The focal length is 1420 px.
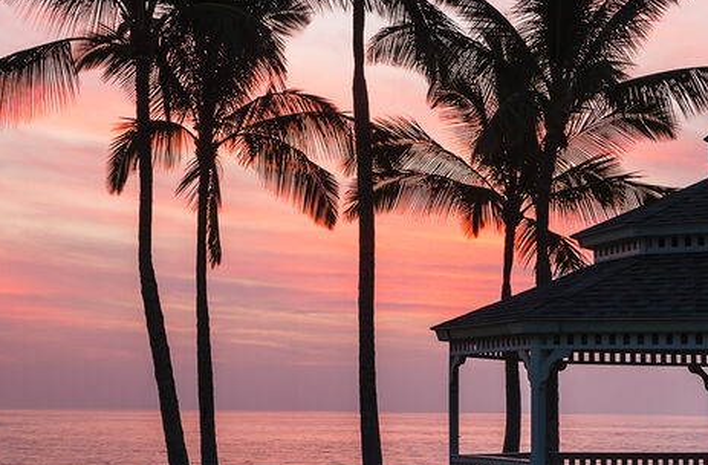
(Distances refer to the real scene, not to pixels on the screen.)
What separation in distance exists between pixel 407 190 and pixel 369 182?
9847 millimetres

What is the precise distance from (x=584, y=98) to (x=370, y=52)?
19.0ft

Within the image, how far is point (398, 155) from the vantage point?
39.2 metres

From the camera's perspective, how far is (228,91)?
32.5 m

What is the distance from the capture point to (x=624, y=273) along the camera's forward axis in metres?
19.6

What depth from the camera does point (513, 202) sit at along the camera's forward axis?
39487 millimetres

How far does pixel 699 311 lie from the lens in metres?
17.3

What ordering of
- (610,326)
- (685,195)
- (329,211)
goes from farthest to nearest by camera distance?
(329,211)
(685,195)
(610,326)

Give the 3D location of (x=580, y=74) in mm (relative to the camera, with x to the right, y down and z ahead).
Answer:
(5173, -3622, 32314)

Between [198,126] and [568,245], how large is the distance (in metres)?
13.3

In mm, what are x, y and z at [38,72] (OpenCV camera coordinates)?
(-6753, -3429, 30273)

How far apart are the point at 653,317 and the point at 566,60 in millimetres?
16422

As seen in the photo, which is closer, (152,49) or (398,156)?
(152,49)

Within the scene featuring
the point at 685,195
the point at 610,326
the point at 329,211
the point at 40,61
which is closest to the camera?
the point at 610,326

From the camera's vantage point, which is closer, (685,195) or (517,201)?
(685,195)

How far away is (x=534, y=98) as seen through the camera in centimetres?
3309

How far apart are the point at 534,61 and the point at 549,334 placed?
626 inches

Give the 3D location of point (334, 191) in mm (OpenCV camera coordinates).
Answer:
(-516, -1060, 36803)

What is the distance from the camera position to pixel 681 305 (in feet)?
57.8

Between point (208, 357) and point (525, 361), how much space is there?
588 inches

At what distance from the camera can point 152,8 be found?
31035mm

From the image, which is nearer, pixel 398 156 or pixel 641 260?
pixel 641 260

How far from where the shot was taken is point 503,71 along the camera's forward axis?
32.6 m
